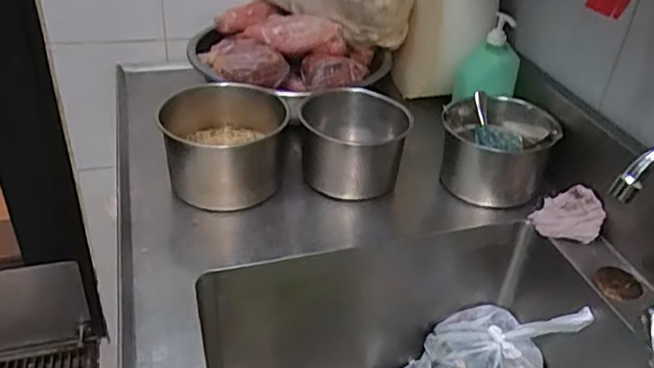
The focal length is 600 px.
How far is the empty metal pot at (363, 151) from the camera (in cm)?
94.9
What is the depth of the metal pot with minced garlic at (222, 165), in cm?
91.1
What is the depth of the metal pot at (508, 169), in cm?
95.1
